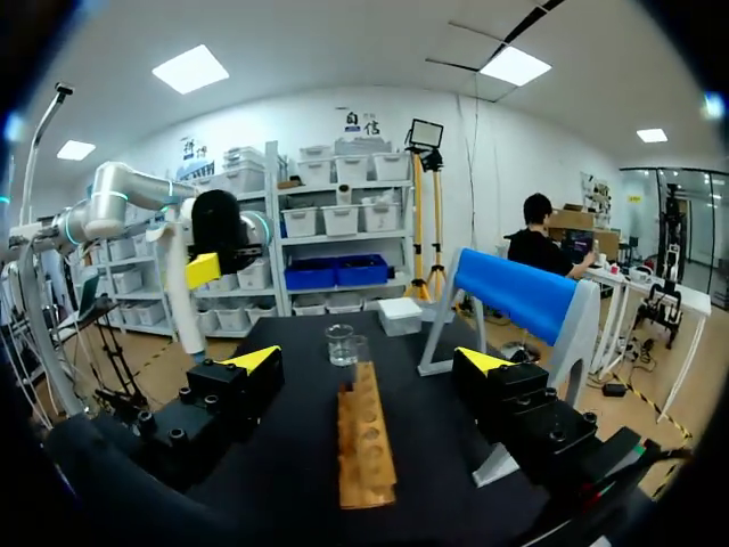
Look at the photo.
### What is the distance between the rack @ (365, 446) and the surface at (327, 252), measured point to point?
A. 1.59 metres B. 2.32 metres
B.

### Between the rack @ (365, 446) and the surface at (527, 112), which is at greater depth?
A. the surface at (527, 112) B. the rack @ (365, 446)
A.

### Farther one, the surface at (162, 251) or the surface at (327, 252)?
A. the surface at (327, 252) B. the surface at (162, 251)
A.

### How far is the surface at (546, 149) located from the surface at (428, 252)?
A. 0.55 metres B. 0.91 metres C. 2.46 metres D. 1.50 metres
C.

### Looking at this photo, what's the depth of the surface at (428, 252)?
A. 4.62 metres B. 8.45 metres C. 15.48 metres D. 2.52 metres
D.

